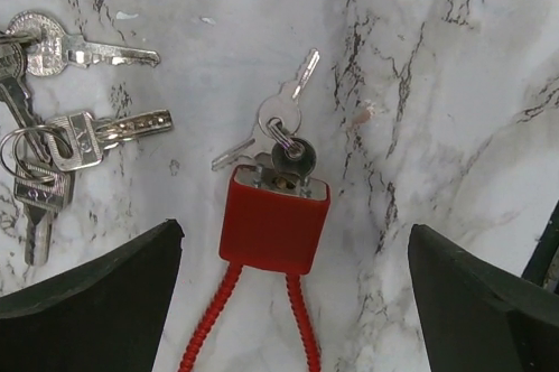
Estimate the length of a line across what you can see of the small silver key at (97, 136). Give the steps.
Physical span ≈ 4.2 cm
Edges: (49, 147), (172, 120)
Apparent span = √((172 − 49)² + (147 − 120)²) = 126 px
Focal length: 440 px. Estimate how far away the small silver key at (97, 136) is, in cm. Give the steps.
Distance = focal length × physical span ÷ apparent span = 440 × 4.2 ÷ 126 = 14.7 cm
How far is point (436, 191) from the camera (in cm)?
17.0
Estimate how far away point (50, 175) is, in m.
0.150
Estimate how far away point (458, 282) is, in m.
0.102
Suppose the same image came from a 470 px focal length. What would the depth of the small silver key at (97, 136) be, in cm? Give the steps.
Distance = focal length × physical span ÷ apparent span = 470 × 4.2 ÷ 126 = 15.7 cm
